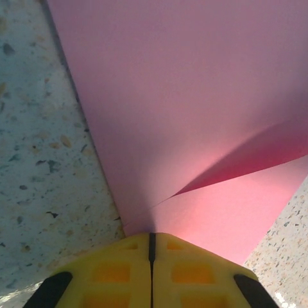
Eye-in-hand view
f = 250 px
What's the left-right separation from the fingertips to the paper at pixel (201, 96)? Right 15 mm.
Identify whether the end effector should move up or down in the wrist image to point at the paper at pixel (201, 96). Up.
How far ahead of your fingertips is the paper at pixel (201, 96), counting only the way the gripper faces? 12 mm.
